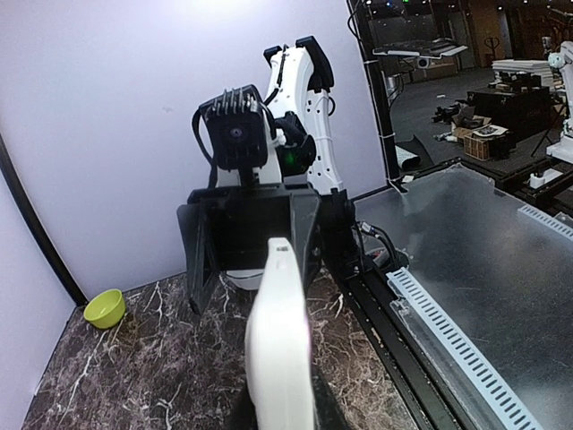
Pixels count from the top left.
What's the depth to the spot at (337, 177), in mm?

560 millimetres

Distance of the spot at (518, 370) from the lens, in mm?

278 millimetres

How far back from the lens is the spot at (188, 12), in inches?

23.0 inches

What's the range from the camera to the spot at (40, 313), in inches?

24.3 inches

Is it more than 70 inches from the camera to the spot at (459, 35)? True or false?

True

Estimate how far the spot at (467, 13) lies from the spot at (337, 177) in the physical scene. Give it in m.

6.151 metres

